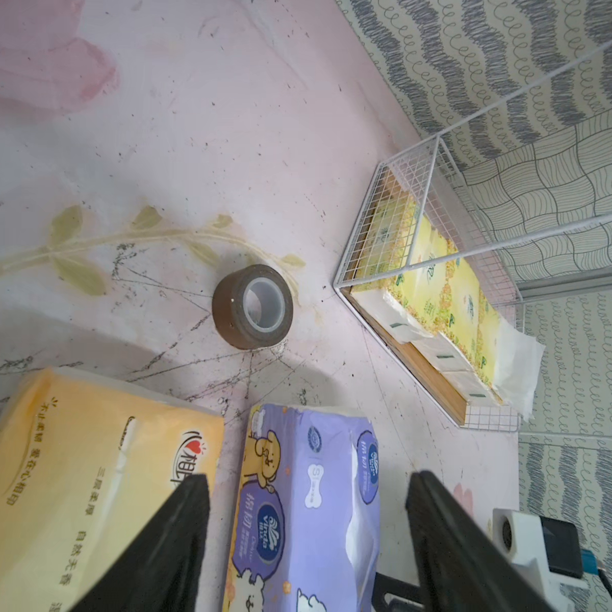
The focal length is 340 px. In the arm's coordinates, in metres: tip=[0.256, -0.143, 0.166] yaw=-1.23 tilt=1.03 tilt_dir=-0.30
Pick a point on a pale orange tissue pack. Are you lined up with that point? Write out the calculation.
Pale orange tissue pack: at (92, 449)
Going straight down, the gripper lands at: (158, 457)
Error right in the image: about -0.029 m
Error up in the image: about 0.006 m
Image right, in the arm's axes = (cos(yaw), sin(yaw)) = (cos(-1.23), sin(-1.23)) = (0.334, -0.942)
Image up, in the arm's axes = (-sin(yaw), cos(yaw)) = (0.942, 0.334)
Move = error right * image right + error up * image up = -0.029 * (0.334, -0.942) + 0.006 * (0.942, 0.334) = (-0.004, 0.029) m
Goal = tip + move = (0.256, -0.143) + (-0.004, 0.029) = (0.252, -0.114) m
Length of the move = sqrt((-0.004)^2 + 0.029^2) = 0.029 m
Lined up (within 0.02 m)? 0.029 >= 0.02, so no
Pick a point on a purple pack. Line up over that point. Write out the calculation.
Purple pack: at (306, 521)
Going straight down, the gripper lands at: (158, 457)
Error right in the image: about 0.081 m
Error up in the image: about -0.037 m
Image right, in the arm's axes = (cos(yaw), sin(yaw)) = (cos(-1.23), sin(-1.23)) = (0.334, -0.942)
Image up, in the arm's axes = (-sin(yaw), cos(yaw)) = (0.942, 0.334)
Move = error right * image right + error up * image up = 0.081 * (0.334, -0.942) + (-0.037) * (0.942, 0.334) = (-0.008, -0.089) m
Goal = tip + move = (0.256, -0.143) + (-0.008, -0.089) = (0.248, -0.232) m
Length of the move = sqrt((-0.008)^2 + (-0.089)^2) = 0.089 m
Lined up to begin with (within 0.02 m)? 0.089 >= 0.02, so no
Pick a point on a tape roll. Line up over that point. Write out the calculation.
Tape roll: at (252, 294)
Going straight down, the gripper lands at: (158, 457)
Error right in the image: about 0.063 m
Error up in the image: about 0.093 m
Image right, in the arm's axes = (cos(yaw), sin(yaw)) = (cos(-1.23), sin(-1.23)) = (0.334, -0.942)
Image up, in the arm's axes = (-sin(yaw), cos(yaw)) = (0.942, 0.334)
Move = error right * image right + error up * image up = 0.063 * (0.334, -0.942) + 0.093 * (0.942, 0.334) = (0.109, -0.028) m
Goal = tip + move = (0.256, -0.143) + (0.109, -0.028) = (0.365, -0.171) m
Length of the move = sqrt(0.109^2 + (-0.028)^2) = 0.113 m
Lined up to begin with (within 0.02 m)? 0.113 >= 0.02, so no
